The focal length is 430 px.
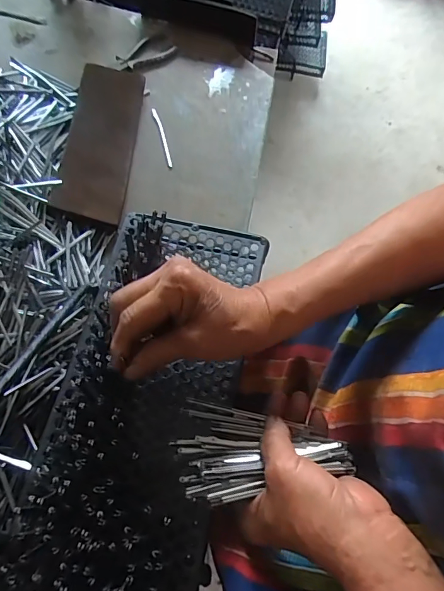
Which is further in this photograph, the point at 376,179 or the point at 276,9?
the point at 376,179

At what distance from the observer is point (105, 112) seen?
591 millimetres

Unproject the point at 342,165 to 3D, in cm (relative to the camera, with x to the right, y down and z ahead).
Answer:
(36.0, -38.9, 129.4)

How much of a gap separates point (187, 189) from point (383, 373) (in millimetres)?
345

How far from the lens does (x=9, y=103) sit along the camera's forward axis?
59.9 cm

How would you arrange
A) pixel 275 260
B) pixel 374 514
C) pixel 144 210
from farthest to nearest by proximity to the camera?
pixel 275 260 > pixel 144 210 > pixel 374 514

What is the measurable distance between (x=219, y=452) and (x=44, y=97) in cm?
54.0

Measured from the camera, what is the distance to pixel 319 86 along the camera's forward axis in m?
1.406

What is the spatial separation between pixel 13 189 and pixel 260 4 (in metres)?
0.515

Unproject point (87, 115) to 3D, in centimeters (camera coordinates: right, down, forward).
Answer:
(-17.9, -24.0, 57.9)

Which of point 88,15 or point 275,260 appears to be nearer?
point 88,15

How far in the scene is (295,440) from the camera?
330mm

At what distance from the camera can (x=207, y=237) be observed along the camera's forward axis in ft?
1.430

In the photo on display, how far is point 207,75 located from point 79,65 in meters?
0.189

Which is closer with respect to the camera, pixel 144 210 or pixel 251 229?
pixel 144 210

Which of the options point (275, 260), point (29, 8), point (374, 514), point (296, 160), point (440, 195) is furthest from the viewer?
point (296, 160)

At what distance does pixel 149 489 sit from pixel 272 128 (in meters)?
1.132

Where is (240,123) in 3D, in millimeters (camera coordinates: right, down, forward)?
(26, -245, 616)

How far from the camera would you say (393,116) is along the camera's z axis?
138.7 centimetres

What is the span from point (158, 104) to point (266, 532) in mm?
559

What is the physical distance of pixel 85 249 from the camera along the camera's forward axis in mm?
505

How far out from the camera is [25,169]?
0.531 m

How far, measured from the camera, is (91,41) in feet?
2.193
